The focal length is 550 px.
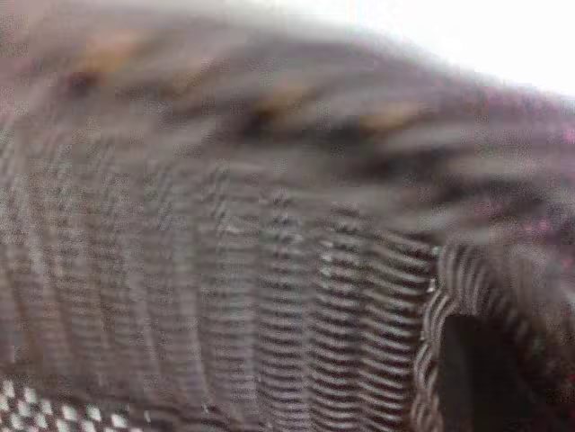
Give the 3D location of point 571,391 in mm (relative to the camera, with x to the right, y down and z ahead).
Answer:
(57, 34, 108)

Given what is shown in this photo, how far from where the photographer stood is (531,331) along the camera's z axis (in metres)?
0.117

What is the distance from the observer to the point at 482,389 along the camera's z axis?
0.094m

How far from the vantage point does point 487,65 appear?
5.62 inches

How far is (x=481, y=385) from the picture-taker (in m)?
0.095

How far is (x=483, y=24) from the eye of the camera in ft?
0.458

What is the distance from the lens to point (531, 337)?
0.384 ft

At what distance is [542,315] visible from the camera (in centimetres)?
11.5

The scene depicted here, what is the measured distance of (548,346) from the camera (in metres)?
0.115

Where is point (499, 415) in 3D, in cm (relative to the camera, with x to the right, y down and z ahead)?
(3.4, 3.0, 8.6)

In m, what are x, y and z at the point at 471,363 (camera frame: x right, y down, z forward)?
(0.035, 0.027, 0.103)

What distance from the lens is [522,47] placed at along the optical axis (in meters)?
0.138
